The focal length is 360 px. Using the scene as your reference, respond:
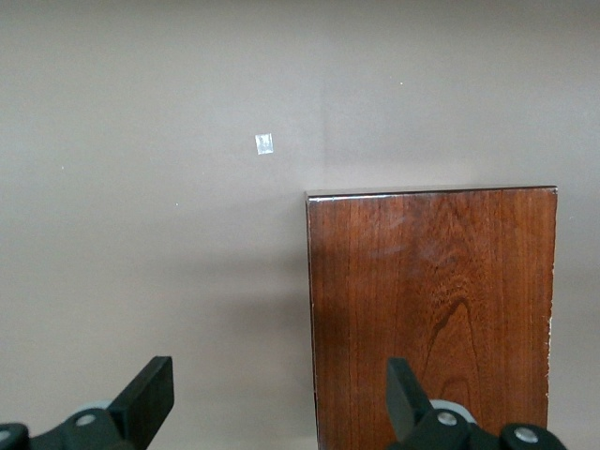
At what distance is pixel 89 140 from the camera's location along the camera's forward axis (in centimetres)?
55.6

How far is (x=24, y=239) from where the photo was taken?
573 millimetres

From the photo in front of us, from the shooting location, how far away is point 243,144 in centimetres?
56.1

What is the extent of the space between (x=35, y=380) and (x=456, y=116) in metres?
0.81

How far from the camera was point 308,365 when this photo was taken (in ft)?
1.99

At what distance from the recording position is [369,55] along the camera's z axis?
548mm

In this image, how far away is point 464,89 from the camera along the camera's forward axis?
0.56 metres

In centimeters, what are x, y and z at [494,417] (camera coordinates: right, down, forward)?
(21.2, 20.9, 39.9)

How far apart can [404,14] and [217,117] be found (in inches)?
12.69

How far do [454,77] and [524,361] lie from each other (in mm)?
410

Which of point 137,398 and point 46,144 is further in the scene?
point 46,144

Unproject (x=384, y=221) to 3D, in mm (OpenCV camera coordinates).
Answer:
(83, -7, 368)

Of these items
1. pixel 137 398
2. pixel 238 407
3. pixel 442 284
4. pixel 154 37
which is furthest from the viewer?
pixel 238 407

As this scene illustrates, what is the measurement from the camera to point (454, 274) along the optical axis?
0.38 m

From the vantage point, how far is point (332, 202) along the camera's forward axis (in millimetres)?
365

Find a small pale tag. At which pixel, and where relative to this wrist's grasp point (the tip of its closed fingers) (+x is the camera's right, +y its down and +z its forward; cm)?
(265, 142), offset (-4.7, -19.5, 39.7)

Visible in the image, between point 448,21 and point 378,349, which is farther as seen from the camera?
point 448,21

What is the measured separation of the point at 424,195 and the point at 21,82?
605 mm
